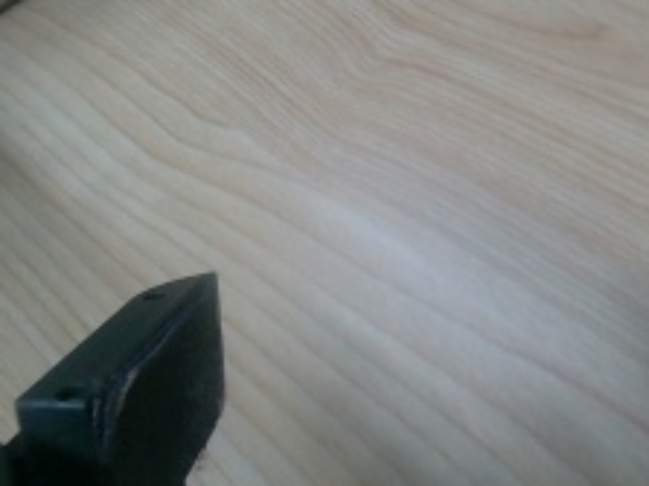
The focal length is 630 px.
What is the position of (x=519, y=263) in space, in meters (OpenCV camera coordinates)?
(0.046, 0.005, 0.146)

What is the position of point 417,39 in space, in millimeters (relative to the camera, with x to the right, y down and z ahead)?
(30, -63, 199)

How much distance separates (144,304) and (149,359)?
1.4cm

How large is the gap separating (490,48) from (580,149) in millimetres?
48

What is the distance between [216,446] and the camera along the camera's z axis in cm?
13.8

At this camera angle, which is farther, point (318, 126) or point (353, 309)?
point (318, 126)

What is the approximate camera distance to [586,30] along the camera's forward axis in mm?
186

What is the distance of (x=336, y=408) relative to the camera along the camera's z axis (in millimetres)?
136

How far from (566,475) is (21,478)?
9.5 cm

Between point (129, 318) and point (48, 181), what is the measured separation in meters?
0.131

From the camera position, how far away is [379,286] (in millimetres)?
151

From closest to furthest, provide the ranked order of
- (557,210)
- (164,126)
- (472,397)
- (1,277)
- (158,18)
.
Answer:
(472,397)
(557,210)
(1,277)
(164,126)
(158,18)

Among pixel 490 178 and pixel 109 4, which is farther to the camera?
pixel 109 4

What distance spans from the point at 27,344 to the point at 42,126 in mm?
80

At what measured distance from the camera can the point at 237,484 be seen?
0.132 m

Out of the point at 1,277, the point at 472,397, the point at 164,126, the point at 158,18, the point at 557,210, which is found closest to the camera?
the point at 472,397

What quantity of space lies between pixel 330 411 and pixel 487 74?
4.29 inches

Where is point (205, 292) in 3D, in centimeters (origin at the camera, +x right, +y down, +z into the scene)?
(-1.7, 0.7, 9.4)

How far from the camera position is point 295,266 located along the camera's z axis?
0.161 meters

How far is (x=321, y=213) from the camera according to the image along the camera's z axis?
168 mm

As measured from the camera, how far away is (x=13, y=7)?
258mm

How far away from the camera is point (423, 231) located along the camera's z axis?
15.8cm

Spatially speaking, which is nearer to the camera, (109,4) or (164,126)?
(164,126)
